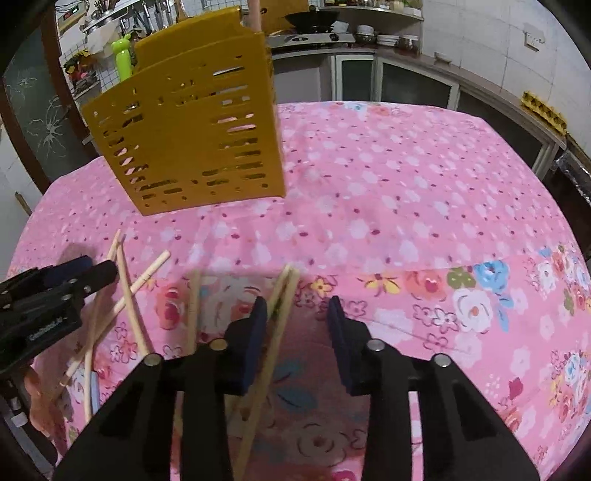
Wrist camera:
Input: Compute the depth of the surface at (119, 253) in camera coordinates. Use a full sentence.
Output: The depth of the surface at (119, 253) is 6.4 in.
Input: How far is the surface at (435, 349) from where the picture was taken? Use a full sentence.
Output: The depth at the surface at (435, 349) is 4.1 in.
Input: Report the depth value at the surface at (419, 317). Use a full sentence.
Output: Seen from the camera, the surface at (419, 317) lies at a depth of 4.7 in.
